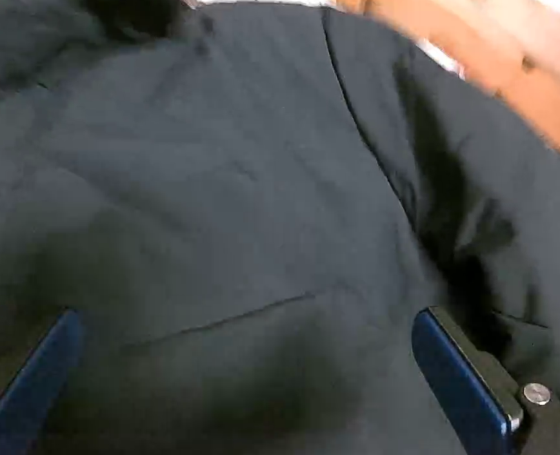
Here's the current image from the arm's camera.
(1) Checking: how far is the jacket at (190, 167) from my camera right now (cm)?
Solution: 17.4
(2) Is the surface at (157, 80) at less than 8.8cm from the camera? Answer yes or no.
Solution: No.
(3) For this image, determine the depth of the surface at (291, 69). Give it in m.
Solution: 0.211
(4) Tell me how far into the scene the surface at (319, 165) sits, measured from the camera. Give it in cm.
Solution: 19.0
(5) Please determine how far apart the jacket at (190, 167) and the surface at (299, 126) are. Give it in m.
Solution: 0.060
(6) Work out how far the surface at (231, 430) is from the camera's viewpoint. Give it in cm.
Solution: 12.5
